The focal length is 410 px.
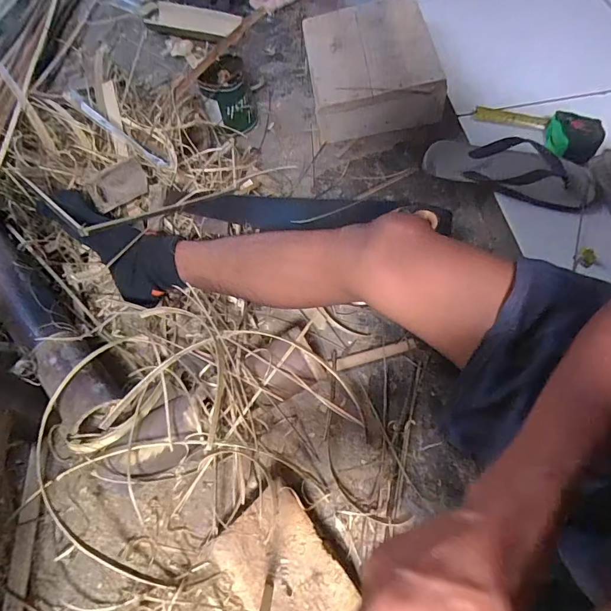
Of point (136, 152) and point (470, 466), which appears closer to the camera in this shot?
point (470, 466)

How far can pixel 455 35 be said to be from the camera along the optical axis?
0.923 metres

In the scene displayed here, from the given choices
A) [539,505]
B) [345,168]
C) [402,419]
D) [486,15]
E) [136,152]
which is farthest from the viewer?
[486,15]

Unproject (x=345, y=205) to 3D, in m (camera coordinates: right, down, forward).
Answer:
(0.067, -0.165, 0.672)

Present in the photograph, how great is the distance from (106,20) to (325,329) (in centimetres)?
97.7

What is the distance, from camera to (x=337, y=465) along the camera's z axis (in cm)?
53.7

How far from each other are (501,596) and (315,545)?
0.285m

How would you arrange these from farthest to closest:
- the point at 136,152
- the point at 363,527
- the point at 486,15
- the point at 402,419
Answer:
the point at 486,15
the point at 136,152
the point at 402,419
the point at 363,527

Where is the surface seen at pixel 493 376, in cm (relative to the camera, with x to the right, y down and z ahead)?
(19.9, 7.5, 43.2)

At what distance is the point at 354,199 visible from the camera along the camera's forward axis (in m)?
0.694

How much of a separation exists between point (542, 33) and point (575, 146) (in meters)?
0.521

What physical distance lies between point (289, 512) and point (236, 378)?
0.559ft

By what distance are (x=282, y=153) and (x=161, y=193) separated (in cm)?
26.1

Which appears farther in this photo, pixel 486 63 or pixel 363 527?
pixel 486 63

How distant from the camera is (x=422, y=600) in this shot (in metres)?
0.215

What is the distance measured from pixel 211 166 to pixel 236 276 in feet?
0.798

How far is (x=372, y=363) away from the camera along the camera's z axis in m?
0.590

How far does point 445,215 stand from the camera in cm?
69.3

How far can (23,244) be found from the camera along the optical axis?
67.6 cm

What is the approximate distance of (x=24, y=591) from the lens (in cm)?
48.3

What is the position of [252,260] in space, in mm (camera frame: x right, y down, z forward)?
(-72, -62, 557)

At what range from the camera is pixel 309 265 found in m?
0.522
